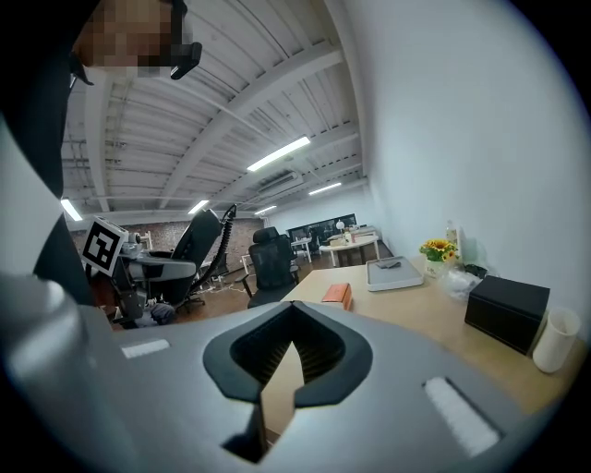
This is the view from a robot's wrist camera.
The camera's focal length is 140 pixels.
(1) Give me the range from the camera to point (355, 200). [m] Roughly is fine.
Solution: about 4.5 m
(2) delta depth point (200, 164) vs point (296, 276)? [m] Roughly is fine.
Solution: about 1.1 m
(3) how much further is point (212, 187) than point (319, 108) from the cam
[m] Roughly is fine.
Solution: about 1.9 m
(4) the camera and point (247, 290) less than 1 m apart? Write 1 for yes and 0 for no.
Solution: 0
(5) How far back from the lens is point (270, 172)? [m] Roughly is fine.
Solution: about 3.3 m
